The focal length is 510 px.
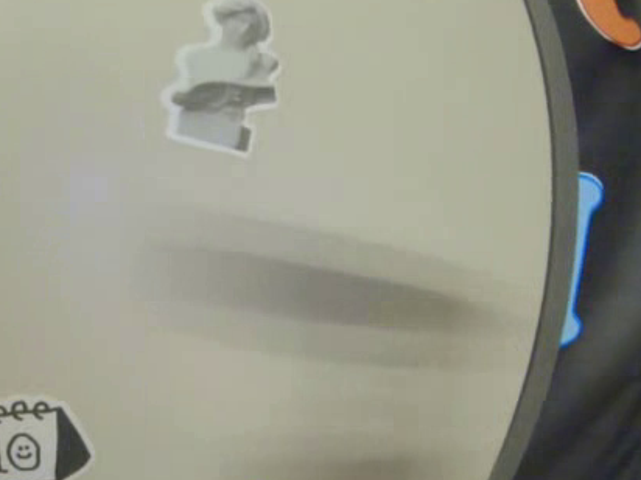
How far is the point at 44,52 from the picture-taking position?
11.8 cm

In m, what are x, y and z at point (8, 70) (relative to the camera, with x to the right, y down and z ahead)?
(-0.079, -0.057, 0.114)

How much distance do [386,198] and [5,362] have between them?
5.37 inches

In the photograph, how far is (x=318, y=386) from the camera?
0.172 m

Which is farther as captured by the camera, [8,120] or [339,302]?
[339,302]

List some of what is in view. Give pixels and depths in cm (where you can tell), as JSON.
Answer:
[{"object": "bust sticker", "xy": [223, 75]}, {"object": "pale cabinet door", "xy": [120, 196], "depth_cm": 13.3}, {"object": "calendar sticker", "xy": [24, 445]}]

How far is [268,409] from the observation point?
0.164m

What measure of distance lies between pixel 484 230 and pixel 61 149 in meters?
0.158

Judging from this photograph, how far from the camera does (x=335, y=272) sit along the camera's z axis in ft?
0.554

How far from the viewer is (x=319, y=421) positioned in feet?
0.576

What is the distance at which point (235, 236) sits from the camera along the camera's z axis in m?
0.151

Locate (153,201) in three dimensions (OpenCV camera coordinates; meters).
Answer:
(-0.046, -0.013, 0.137)

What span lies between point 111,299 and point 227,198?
48 millimetres

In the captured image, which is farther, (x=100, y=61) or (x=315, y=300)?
(x=315, y=300)

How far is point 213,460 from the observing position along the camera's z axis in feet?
0.515

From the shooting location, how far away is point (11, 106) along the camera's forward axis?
0.379 feet

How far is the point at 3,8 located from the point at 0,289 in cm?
9.5
